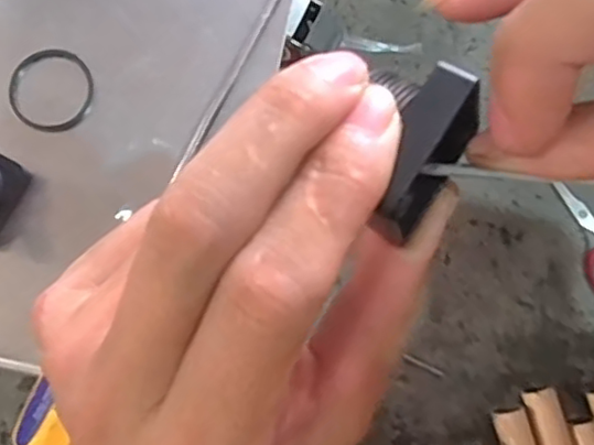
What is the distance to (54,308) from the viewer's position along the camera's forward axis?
16.5 cm

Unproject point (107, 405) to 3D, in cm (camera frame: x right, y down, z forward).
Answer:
(-3.8, 3.5, 13.6)

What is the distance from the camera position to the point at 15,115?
261 millimetres

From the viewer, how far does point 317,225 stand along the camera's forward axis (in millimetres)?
127

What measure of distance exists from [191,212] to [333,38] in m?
0.504

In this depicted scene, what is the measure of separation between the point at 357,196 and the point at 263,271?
24 millimetres

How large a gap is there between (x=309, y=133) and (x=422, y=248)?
0.053 m

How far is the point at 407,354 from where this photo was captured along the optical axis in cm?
65.5

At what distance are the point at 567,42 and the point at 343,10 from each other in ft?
1.916

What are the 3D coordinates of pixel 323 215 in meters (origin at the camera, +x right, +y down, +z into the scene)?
(0.004, -0.002, 0.128)

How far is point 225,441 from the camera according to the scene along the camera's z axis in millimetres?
130

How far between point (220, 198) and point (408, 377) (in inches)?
21.84

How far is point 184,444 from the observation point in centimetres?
13.0

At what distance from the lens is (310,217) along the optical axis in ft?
0.417

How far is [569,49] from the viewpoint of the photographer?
122 mm

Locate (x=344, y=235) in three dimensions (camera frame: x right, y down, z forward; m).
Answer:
(0.008, 0.002, 0.129)

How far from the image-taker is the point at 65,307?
0.164 metres
